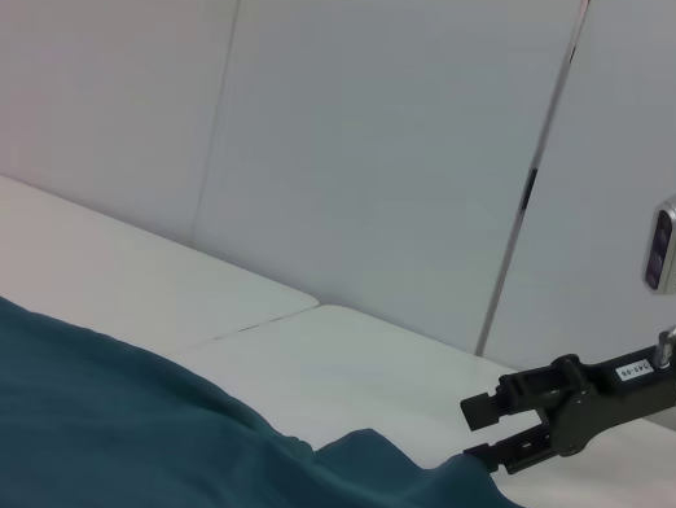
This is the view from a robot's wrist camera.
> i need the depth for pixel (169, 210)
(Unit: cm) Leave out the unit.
99.4
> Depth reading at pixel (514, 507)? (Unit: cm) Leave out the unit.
49.4
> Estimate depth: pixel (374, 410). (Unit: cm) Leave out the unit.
62.7
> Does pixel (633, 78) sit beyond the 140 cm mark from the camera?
No
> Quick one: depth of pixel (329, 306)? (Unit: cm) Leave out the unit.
87.9
